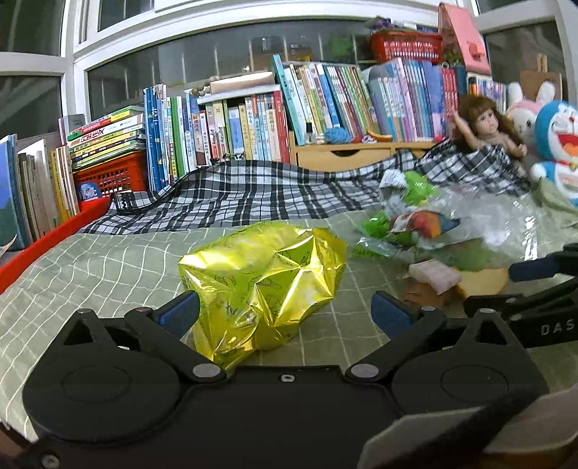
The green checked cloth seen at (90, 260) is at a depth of 30.6 cm.
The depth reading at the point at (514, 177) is 45.5 cm.
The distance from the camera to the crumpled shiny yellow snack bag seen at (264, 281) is 18.7 cm.
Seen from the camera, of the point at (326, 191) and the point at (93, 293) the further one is the point at (326, 191).
